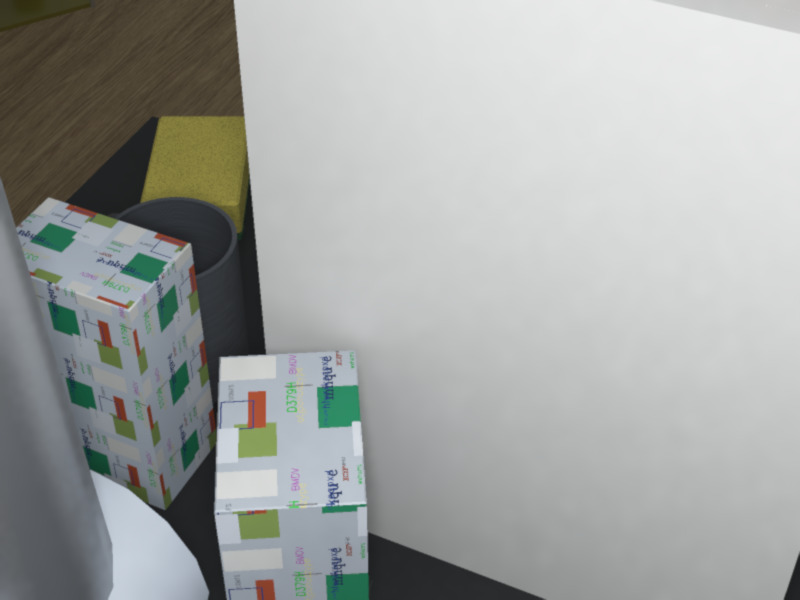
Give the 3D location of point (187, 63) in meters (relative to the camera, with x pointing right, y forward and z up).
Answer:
(-0.394, 2.495, 0.439)

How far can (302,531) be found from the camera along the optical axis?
2.091 feet

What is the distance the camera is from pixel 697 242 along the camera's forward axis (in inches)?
22.28

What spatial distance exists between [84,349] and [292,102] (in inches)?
8.54

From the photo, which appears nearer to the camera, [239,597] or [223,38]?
[239,597]

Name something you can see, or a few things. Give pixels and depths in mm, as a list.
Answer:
- sponge (201, 163): 1016 mm

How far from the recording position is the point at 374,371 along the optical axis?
711 mm

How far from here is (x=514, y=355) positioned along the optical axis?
0.657 metres

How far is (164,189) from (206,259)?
0.392 ft

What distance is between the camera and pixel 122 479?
81.8 cm

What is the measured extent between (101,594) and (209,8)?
7.123 ft

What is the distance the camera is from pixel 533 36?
21.13 inches

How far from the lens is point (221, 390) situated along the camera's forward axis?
2.227ft

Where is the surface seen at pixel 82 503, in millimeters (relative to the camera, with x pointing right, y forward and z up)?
(-134, 568, -86)

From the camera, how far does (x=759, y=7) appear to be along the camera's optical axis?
0.501m

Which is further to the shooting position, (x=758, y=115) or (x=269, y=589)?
(x=269, y=589)

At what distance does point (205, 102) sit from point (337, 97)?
184.8cm
